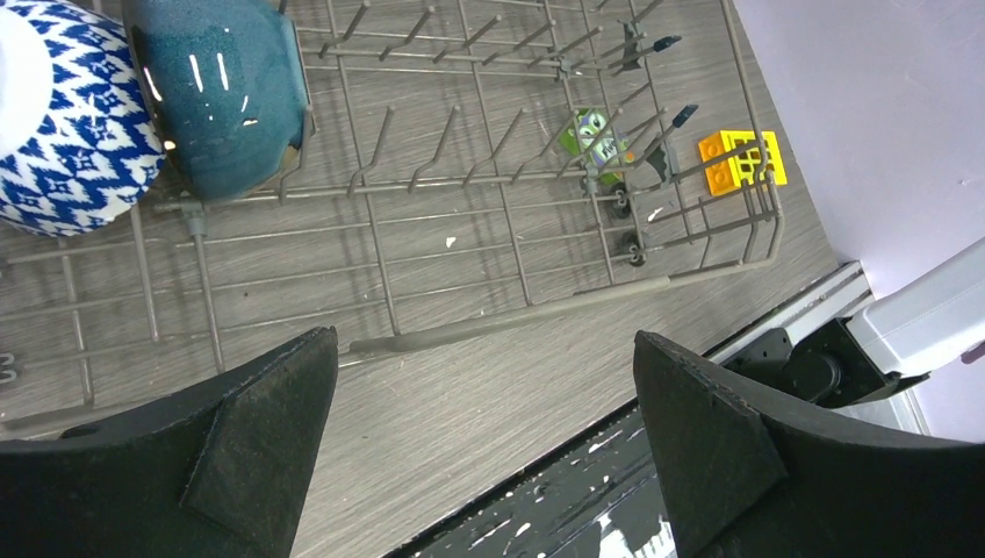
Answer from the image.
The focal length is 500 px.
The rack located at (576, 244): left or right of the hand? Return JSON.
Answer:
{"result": "right"}
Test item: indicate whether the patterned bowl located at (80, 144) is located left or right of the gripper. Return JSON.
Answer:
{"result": "left"}
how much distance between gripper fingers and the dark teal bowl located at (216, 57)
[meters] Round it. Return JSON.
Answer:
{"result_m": 0.19}
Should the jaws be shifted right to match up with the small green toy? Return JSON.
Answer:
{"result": true}
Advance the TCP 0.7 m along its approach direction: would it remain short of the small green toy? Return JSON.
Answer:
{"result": false}
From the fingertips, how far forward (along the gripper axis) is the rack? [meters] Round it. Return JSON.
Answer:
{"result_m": 0.24}
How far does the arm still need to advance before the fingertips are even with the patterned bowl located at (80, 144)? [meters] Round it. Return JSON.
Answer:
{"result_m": 0.10}
